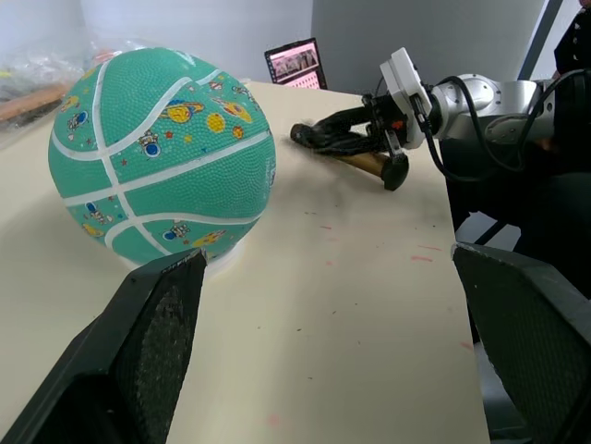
How much is the width of the teal rubber ball seen at <162, 156>?
Something like 0.156 m.
What's the depth of the teal rubber ball seen at <162, 156> in this frame?
0.218 m from the camera.
